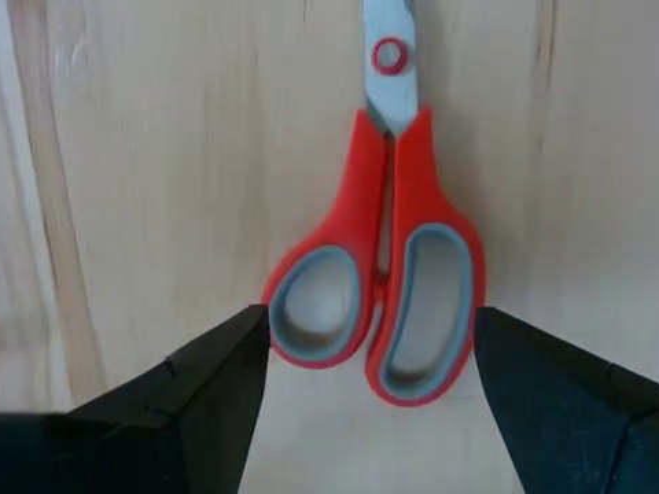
Along the viewing direction, how far away is point [492, 61]? I need it in cm. around 13.4 cm
please estimate depth for point [382, 273]
I need it in cm. around 15.1 cm
How far back from the lens is point [655, 228]? I need it in cm. around 13.7 cm
20 cm — is point [385, 302] closer than that to the camera? yes
